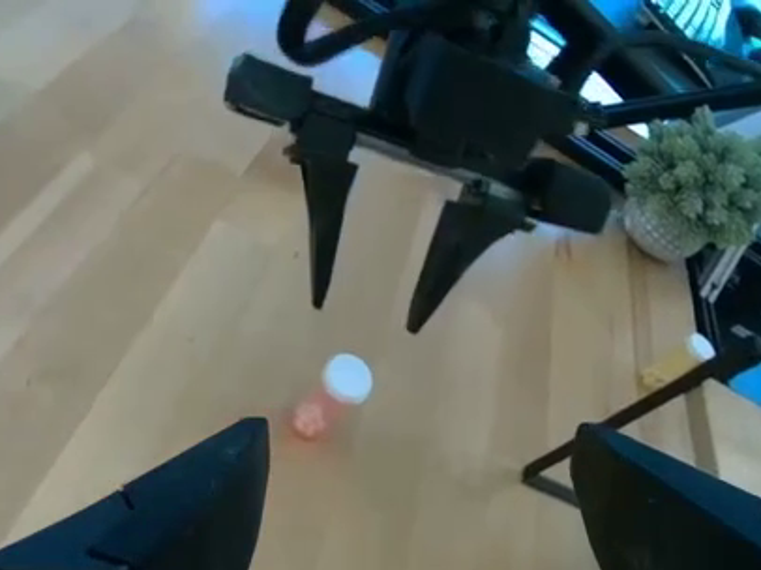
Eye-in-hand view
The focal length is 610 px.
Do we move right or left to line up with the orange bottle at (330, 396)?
left
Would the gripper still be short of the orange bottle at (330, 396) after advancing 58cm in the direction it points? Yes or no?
No
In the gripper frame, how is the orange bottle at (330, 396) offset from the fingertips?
Left 3.4cm, then down 9.5cm, then forward 23.1cm
